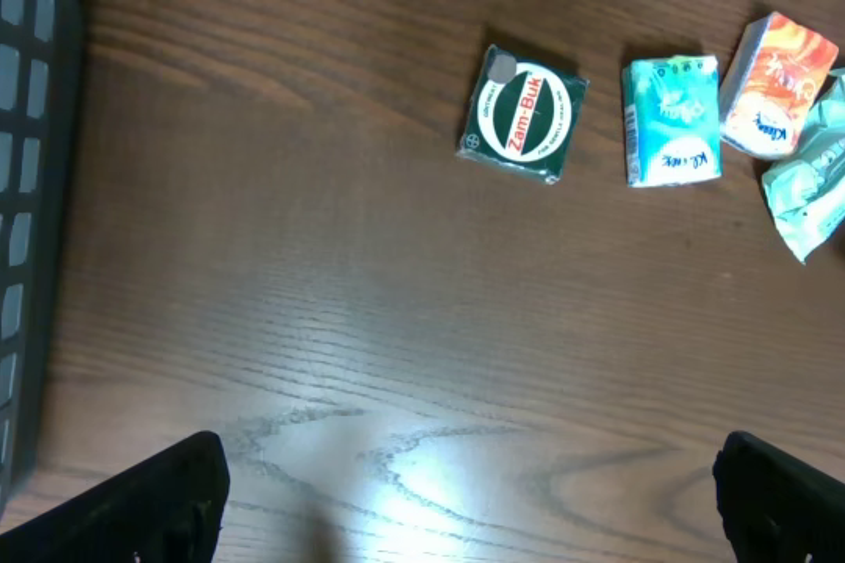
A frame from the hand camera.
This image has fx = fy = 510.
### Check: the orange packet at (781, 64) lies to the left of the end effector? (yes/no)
No.

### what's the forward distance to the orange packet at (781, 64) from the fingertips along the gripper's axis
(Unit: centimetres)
26.2 centimetres.

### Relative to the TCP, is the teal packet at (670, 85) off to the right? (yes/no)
Yes.

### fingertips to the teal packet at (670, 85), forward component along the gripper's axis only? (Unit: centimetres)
25.0 centimetres.

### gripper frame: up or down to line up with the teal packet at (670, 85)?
Up.

